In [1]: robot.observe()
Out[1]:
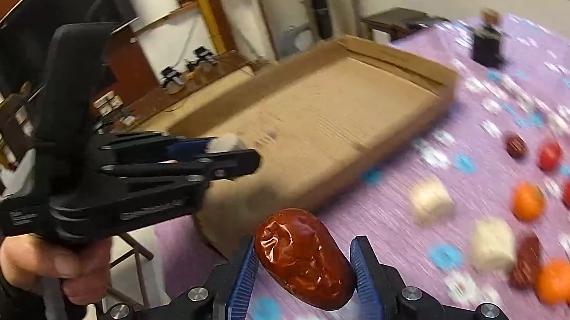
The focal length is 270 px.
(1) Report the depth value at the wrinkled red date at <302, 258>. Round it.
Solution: The scene depth at the wrinkled red date at <302, 258> is 0.10 m.
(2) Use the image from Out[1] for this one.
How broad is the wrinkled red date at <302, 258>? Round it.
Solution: The breadth of the wrinkled red date at <302, 258> is about 0.03 m.
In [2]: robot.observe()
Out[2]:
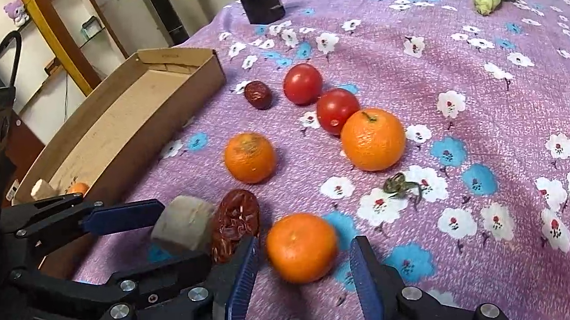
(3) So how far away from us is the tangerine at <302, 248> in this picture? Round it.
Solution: Seen from the camera, the tangerine at <302, 248> lies at a depth of 0.11 m.
